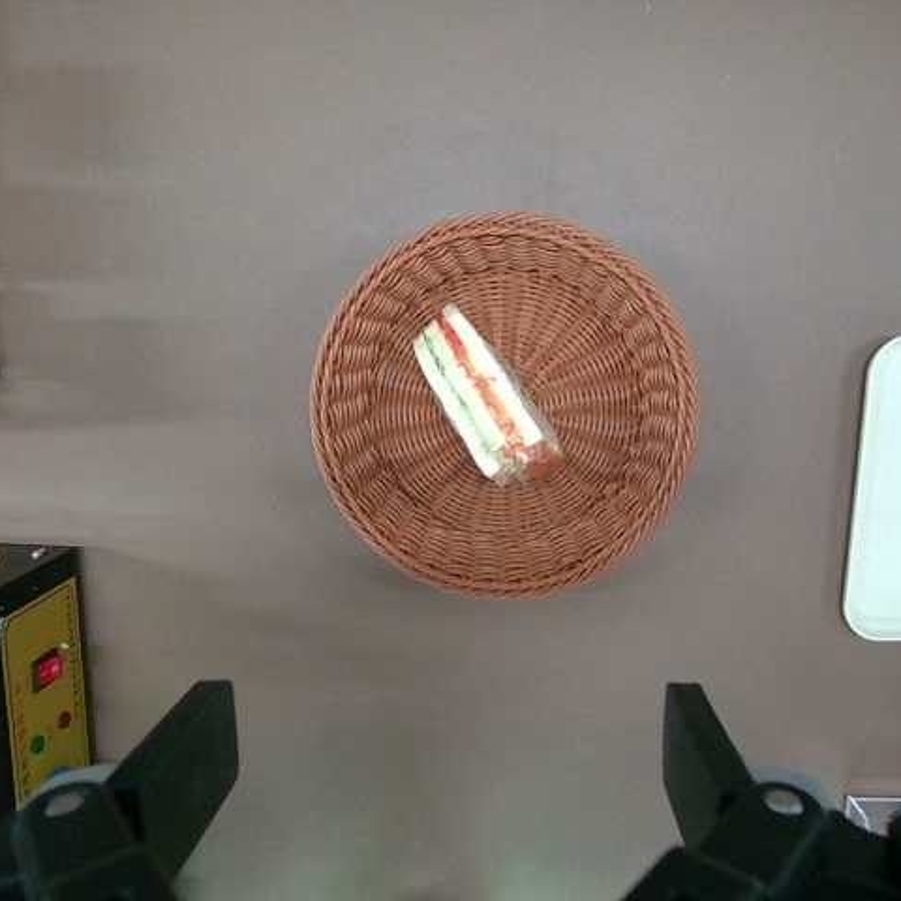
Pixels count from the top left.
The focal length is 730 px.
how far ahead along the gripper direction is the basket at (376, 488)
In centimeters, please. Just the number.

42.3

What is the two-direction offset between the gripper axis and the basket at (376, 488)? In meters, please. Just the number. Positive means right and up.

(-0.093, -0.041)

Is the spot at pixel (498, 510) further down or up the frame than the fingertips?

up

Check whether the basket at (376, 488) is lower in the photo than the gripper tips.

no

